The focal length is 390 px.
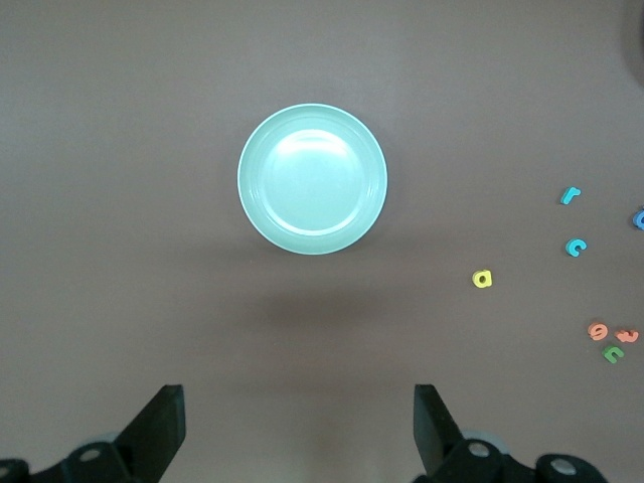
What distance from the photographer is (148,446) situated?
0.391 feet

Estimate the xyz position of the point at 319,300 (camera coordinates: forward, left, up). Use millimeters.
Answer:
(573, 8, -80)

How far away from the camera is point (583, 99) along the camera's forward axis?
51.9 cm

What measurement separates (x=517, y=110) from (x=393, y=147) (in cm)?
17.3

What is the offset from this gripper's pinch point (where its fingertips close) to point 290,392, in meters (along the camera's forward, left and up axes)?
(0.439, 0.044, -0.166)

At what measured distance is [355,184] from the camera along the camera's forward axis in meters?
0.532

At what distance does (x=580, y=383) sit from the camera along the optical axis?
60.8cm

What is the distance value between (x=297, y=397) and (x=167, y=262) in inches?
11.22

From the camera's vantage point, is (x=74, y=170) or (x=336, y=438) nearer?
(x=74, y=170)

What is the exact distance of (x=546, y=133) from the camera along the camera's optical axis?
528 mm

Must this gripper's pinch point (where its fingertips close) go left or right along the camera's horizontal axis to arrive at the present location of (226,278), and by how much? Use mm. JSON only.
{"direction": "left", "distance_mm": 132}

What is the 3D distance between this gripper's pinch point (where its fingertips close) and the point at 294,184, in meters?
0.395

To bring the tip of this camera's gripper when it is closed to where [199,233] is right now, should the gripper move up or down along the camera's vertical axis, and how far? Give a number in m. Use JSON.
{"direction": "up", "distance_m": 0.079}

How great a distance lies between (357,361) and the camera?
594 mm

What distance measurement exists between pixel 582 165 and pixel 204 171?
52.2cm

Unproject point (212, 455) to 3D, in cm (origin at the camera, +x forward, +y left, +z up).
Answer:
(62.5, 18.1, -33.8)

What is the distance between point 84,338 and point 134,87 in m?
0.373

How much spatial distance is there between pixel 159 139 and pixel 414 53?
0.356 meters

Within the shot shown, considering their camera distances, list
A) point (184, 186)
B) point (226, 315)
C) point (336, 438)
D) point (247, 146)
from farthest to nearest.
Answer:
point (336, 438), point (226, 315), point (184, 186), point (247, 146)

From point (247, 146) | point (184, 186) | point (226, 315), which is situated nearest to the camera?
point (247, 146)

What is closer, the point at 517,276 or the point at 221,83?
the point at 221,83

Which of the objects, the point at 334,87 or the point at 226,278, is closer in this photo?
the point at 334,87

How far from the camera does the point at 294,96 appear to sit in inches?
20.22

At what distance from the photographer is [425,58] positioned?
1.661ft

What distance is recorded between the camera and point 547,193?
545mm

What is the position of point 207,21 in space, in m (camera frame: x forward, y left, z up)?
(0.493, 0.150, 0.286)

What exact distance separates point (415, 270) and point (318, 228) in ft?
0.502
